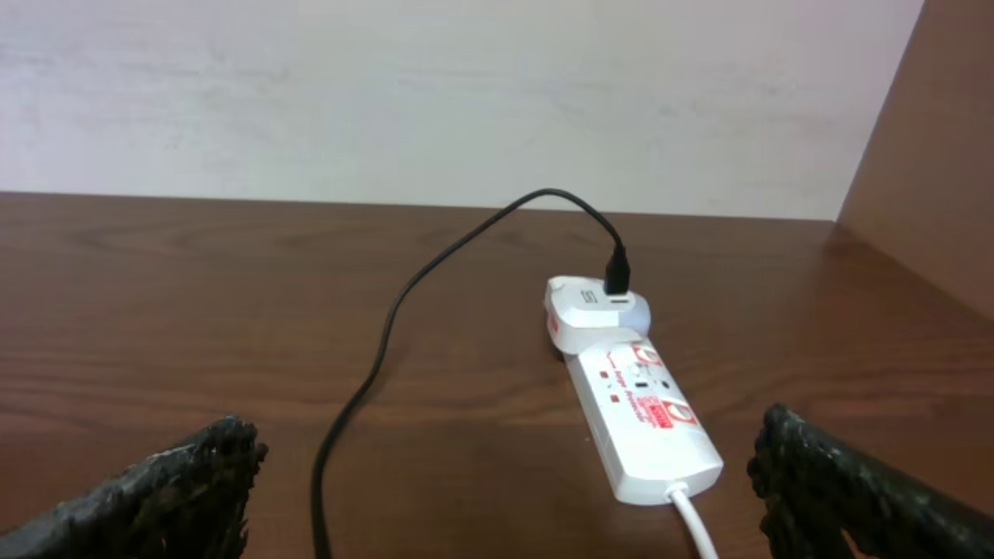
Which way is the white adapter seen at (660,458), left or right of the gripper jaws? Use a full sentence.
To grasp the white adapter seen at (660,458), the jaws have to slide right.
Along the approach direction, how far must the gripper still advance to reach the white adapter seen at (660,458), in centimeters? Use a full sentence.
Along where the gripper points, the separation between its tips and the white adapter seen at (660,458) is 13.9 centimetres.
